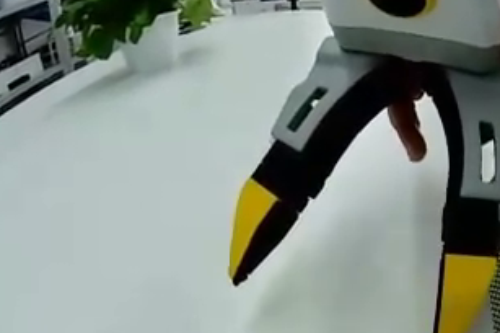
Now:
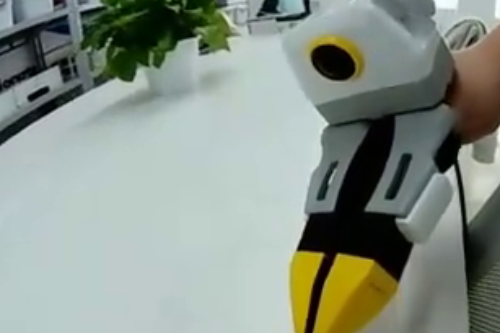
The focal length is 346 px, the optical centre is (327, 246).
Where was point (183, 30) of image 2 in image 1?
[161, 3]
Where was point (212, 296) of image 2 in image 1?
[181, 286]
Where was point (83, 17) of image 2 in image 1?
[64, 2]
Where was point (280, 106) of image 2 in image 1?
[263, 79]
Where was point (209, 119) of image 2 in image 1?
[186, 94]
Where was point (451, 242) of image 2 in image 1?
hidden
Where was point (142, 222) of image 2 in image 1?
[108, 204]
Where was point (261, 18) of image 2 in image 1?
out of view
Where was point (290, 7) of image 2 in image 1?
out of view
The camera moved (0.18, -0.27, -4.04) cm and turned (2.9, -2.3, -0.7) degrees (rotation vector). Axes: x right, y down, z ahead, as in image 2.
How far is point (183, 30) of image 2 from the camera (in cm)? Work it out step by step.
Match in image 1: (161, 3)
Lens distortion: too large to triangulate
Depth ≈ 60.5 cm
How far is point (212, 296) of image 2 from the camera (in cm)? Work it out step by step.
Match in image 1: (181, 286)
Lens distortion: too large to triangulate
Depth ≈ 23.9 cm
